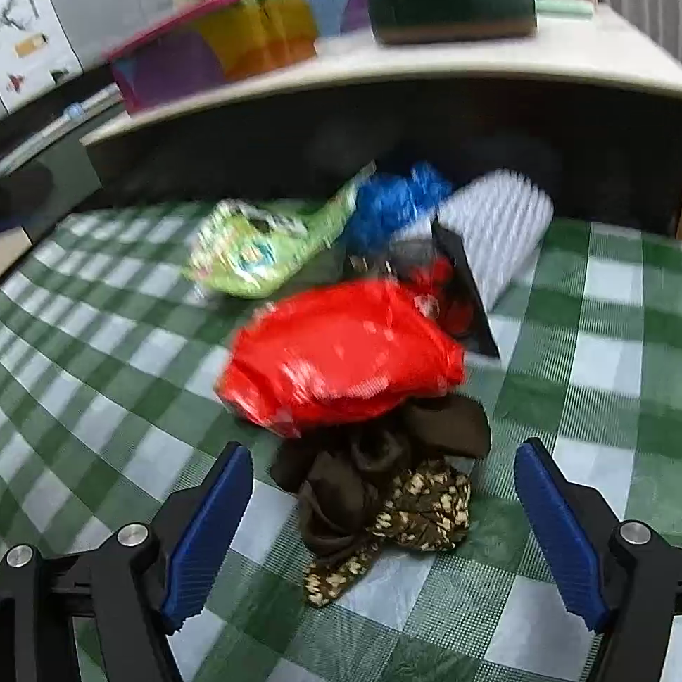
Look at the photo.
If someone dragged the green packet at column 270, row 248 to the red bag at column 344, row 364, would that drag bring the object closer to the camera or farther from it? closer
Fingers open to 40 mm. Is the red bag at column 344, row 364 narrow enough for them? no
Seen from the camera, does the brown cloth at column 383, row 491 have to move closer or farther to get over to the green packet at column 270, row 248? farther
